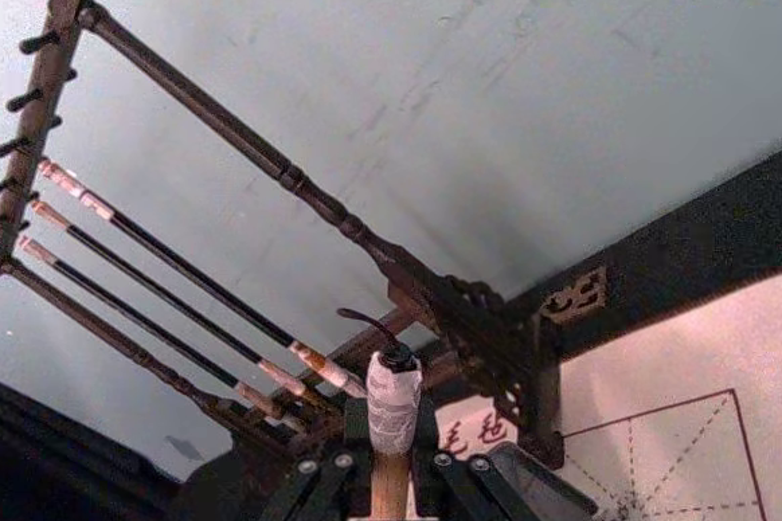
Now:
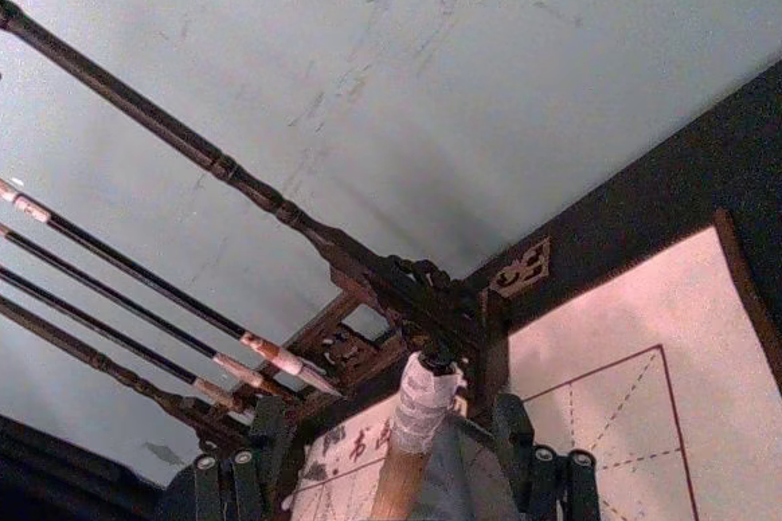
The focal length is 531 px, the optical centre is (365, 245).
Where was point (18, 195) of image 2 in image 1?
[84, 191]
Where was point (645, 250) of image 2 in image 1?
[714, 288]
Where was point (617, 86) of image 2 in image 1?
[690, 118]
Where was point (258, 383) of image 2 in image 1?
[301, 391]
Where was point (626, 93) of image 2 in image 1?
[700, 125]
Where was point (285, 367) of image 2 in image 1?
[331, 378]
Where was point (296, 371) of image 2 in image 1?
[341, 383]
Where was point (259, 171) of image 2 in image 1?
[313, 179]
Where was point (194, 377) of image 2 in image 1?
[235, 381]
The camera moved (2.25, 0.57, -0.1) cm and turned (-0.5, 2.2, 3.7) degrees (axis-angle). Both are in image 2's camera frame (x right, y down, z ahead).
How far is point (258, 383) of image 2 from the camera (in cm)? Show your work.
In image 1: (301, 391)
Lens distortion: small
Corrected for the turn = (301, 391) rotated by (0.5, -2.2, -3.7) degrees = (290, 391)
Shift in x = 290 − 258 = 32 px
Pixels from centre = 290 − 365 = -75 px
Depth = (focal length × move right − pixels from centre × move ahead) / shift = (531 × 2.25 − (-75) × (-0.1)) / 32 = (1194.75 − 7.5) / 32 = 1187.25 / 32 = 37.1 cm
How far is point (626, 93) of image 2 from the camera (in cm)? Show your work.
In image 1: (700, 125)
Lens distortion: small
Corrected for the turn = (700, 125) rotated by (0.5, -2.2, -3.7) degrees = (665, 103)
Shift in x = 665 − 626 = 39 px
Pixels from centre = 665 − 365 = 300 px
Depth = (focal length × move right − pixels from centre × move ahead) / shift = (531 × 2.25 − 300 × (-0.1)) / 39 = (1194.75 − (-30)) / 39 = 1224.75 / 39 = 31.4 cm
